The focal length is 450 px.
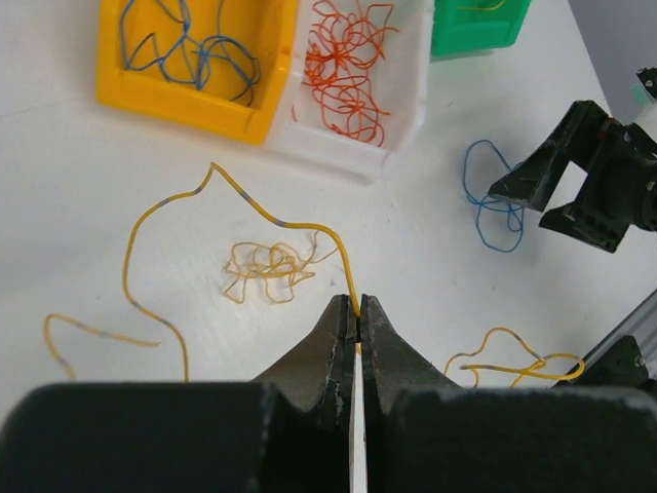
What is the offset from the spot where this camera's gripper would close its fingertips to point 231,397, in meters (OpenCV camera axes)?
(-0.018, -0.009, -0.116)

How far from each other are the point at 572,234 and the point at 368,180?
19.4 cm

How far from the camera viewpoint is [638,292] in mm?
564

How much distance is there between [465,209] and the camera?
46.2 centimetres

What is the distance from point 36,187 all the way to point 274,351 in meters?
0.205

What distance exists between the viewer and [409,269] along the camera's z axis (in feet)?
1.396

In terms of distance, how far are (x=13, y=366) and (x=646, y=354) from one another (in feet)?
2.234

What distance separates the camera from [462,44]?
1.475ft

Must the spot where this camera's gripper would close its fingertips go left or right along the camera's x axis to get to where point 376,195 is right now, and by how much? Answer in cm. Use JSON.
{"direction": "right", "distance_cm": 3.5}

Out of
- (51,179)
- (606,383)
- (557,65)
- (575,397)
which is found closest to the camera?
(575,397)

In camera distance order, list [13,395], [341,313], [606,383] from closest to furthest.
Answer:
1. [341,313]
2. [13,395]
3. [606,383]

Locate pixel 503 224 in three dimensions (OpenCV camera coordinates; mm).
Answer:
(194, -24, 480)

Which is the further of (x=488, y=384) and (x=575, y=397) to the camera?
(x=488, y=384)

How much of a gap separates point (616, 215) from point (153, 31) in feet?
1.345

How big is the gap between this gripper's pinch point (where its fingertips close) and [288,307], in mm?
232

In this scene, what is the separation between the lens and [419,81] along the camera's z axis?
36.6cm

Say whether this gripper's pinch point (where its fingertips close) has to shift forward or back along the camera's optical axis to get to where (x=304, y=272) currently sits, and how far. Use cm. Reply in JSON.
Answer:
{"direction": "forward", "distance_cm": 23.5}

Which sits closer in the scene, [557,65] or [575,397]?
[575,397]

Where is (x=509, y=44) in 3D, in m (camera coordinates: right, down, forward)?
(0.202, -0.225, 0.481)

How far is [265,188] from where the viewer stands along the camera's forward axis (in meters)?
0.379

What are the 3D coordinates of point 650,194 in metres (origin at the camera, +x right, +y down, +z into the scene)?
(0.256, -0.041, 0.332)

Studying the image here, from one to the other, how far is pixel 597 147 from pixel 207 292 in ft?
1.148

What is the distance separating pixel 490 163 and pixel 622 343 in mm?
295

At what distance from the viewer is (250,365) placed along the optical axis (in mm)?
357

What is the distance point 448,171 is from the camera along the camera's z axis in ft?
1.502

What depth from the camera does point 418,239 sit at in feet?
1.422
